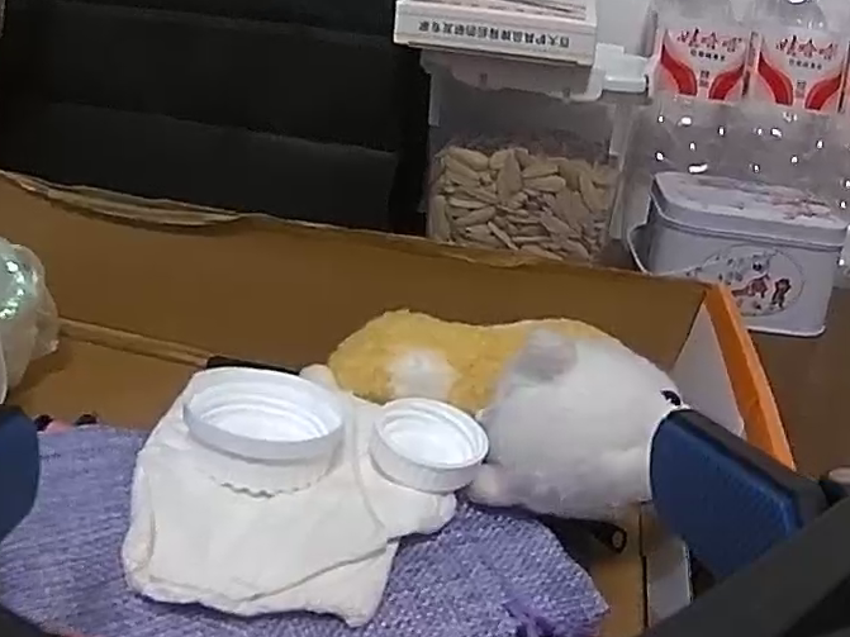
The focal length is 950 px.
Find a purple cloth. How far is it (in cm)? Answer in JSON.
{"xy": [489, 579], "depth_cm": 20.9}
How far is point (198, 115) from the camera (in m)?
0.531
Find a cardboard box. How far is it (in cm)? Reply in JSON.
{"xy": [158, 288], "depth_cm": 37.8}
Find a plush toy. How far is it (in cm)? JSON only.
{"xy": [568, 402], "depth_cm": 22.4}
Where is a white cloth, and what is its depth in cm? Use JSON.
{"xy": [215, 545], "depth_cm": 20.2}
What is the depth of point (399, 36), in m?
0.445
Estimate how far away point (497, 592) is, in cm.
20.5
